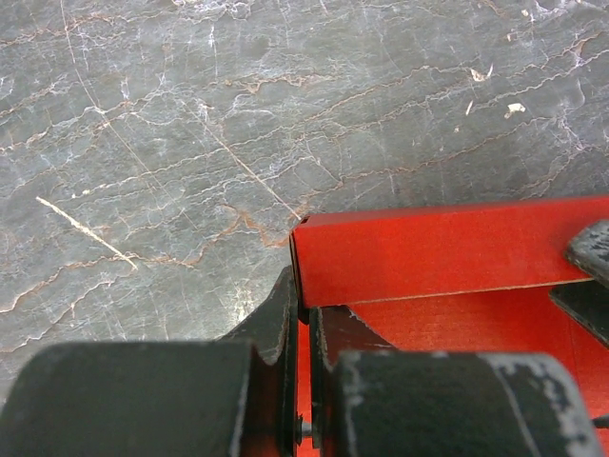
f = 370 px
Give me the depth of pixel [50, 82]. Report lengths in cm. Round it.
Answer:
21
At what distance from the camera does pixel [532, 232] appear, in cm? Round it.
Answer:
10
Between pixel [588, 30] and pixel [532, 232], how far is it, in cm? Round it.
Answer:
16
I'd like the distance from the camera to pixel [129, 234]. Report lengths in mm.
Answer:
195
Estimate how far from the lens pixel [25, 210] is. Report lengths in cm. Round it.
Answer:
20
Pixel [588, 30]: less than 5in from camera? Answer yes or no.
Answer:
no
